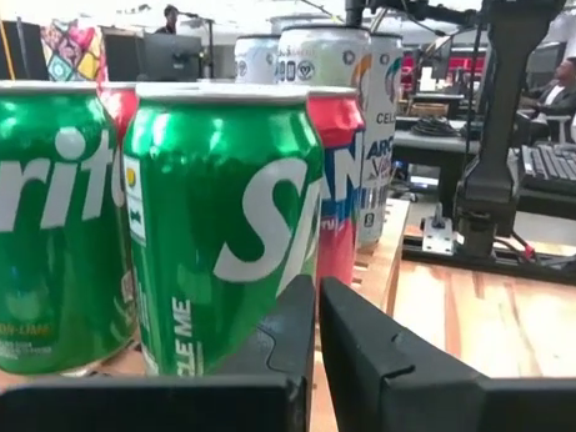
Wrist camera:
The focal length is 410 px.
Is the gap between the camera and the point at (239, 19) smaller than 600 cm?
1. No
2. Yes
2
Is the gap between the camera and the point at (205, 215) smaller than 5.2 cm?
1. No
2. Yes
1
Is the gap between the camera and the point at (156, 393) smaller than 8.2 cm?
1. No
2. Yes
2
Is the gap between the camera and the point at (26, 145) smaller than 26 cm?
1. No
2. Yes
2
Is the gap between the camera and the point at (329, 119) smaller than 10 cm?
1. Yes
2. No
2
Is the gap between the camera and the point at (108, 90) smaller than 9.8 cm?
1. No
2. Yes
1
